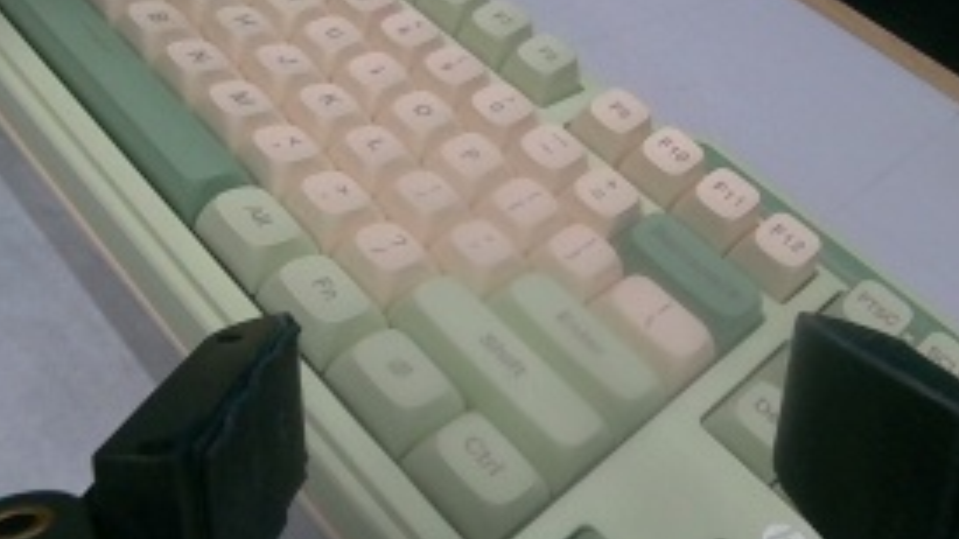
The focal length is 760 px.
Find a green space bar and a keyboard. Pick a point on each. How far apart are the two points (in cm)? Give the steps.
Green space bar: pixel (159, 134), depth ≈ 16.8 cm
Keyboard: pixel (341, 152), depth ≈ 18.2 cm
Gap in the image plane ≈ 3.8 cm
Depth gap = 18.2 - 16.8 = 1.4 cm
Distance = sqrt(gap in the image plane^2 + depth gap^2) = sqrt(3.8^2 + 1.4^2) = 4.0 cm
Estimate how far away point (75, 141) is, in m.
0.173
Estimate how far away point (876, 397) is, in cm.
8.3
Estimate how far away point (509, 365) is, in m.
0.150
